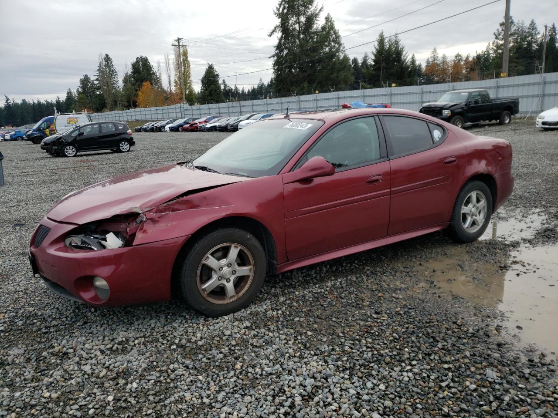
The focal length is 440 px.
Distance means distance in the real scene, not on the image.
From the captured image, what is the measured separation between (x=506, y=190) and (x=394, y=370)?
131 inches

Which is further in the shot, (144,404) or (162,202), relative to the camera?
(162,202)

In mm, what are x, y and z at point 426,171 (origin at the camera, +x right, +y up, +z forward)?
(1436, 367, 4328)

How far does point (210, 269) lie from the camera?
331cm

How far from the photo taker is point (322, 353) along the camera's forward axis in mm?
2904

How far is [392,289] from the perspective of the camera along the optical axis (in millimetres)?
3836

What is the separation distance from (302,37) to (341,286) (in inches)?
2463

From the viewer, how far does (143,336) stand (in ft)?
10.5

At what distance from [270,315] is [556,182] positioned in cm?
697

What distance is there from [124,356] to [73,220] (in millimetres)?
1052

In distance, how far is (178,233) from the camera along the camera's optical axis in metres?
3.11

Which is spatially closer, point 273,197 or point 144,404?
point 144,404

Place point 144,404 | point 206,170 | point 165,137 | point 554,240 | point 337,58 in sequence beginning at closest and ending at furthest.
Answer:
point 144,404 → point 206,170 → point 554,240 → point 165,137 → point 337,58

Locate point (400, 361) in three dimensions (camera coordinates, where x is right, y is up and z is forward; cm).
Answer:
(76, -96, 279)

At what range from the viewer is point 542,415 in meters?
2.28

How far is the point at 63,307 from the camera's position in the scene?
371cm

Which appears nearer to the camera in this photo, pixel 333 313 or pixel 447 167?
pixel 333 313

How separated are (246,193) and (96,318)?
5.03ft

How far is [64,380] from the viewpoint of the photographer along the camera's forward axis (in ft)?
8.89

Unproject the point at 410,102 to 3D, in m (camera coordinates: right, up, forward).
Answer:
(9.47, 7.71, 32.03)

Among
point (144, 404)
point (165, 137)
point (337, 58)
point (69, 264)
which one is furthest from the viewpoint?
point (337, 58)

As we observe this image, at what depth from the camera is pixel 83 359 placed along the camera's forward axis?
2926mm

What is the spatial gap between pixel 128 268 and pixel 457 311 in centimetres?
245
